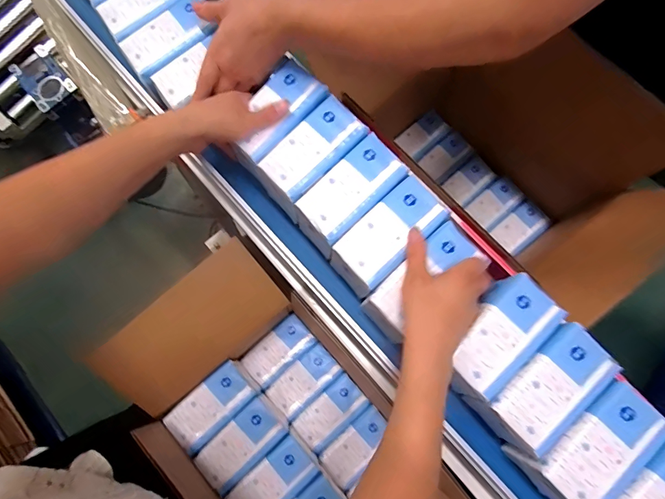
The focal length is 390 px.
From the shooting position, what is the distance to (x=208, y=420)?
496 millimetres

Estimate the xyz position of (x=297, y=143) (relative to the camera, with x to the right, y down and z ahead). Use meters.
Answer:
(-0.041, -0.117, 0.443)

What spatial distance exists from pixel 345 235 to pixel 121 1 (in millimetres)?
404

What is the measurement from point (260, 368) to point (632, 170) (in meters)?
0.58

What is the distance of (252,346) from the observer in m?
0.61

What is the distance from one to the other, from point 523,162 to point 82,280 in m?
1.42

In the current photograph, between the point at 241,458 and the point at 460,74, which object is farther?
the point at 460,74

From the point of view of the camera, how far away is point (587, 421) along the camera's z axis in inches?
14.95

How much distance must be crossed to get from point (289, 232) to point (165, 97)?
0.21 metres

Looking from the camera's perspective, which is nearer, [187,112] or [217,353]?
[187,112]

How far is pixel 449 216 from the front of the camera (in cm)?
42.9

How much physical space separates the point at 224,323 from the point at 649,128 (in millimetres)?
580

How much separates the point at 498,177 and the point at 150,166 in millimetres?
629

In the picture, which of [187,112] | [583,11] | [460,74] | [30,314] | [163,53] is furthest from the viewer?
[30,314]

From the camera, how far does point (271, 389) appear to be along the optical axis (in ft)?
1.95

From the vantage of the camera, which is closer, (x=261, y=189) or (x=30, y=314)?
(x=261, y=189)

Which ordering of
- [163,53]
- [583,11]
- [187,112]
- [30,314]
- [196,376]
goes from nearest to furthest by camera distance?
[583,11] < [187,112] < [163,53] < [196,376] < [30,314]

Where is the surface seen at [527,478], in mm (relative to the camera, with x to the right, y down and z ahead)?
(215, 257, 443)

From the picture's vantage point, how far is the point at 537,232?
74.5 cm

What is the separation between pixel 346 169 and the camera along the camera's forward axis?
1.437 feet

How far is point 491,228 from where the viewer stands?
0.75m

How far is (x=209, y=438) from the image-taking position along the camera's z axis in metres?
0.49

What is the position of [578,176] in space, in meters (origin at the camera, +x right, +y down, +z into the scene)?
(0.367, -0.108, 0.637)
